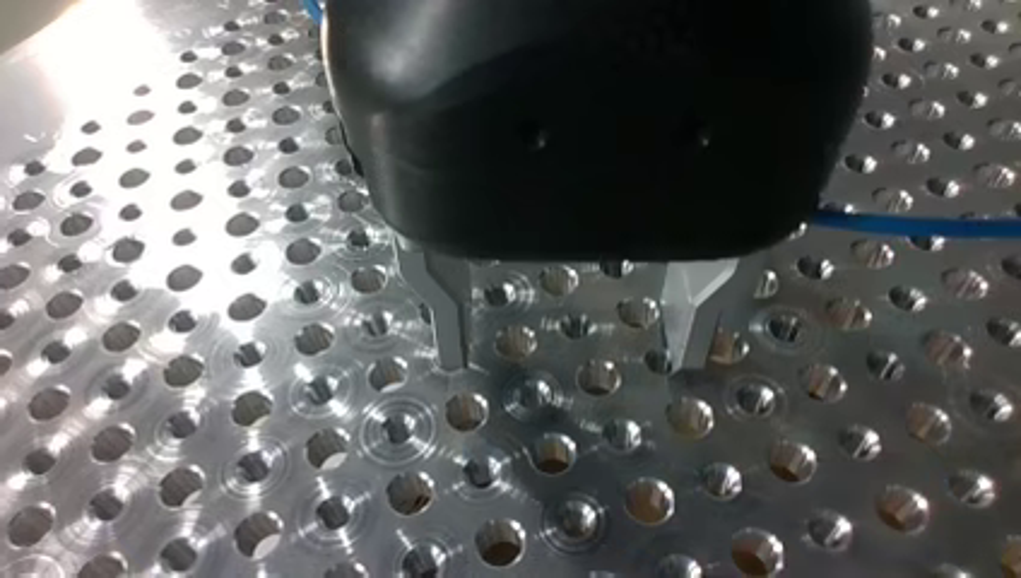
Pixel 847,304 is 0.0 cm above the table.
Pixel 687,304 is 1.8 cm above the table.
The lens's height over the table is 13.1 cm.
